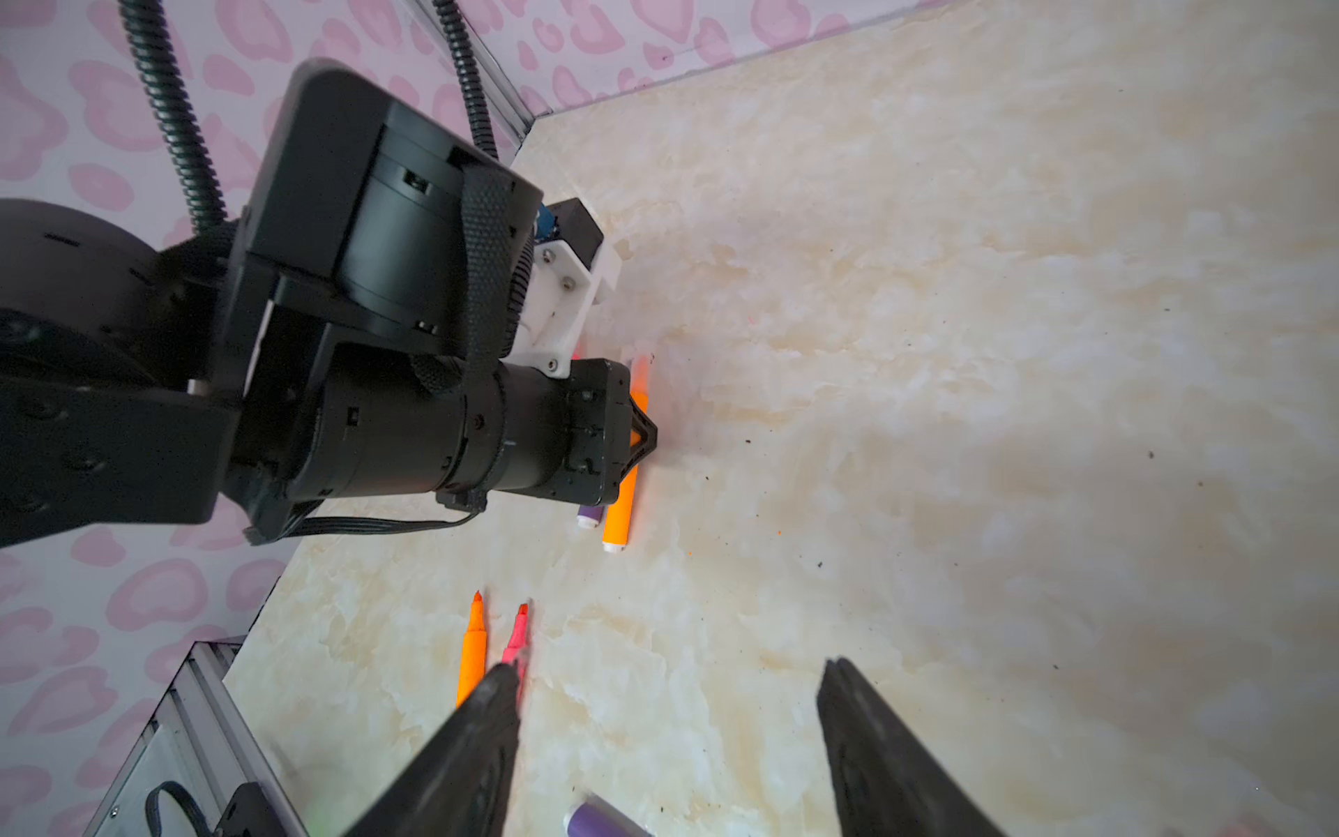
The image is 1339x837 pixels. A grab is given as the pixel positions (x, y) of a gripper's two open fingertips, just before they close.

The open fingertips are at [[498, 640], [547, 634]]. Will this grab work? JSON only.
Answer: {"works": true}

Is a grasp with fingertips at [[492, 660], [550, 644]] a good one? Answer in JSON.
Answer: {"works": true}

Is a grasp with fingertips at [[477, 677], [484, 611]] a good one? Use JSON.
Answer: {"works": false, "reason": "too_narrow"}

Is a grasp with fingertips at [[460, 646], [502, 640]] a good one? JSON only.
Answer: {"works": true}

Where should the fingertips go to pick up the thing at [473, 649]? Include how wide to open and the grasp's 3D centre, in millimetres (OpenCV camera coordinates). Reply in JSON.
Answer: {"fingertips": [[457, 651], [503, 645]], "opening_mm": 42, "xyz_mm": [-128, 148, 324]}

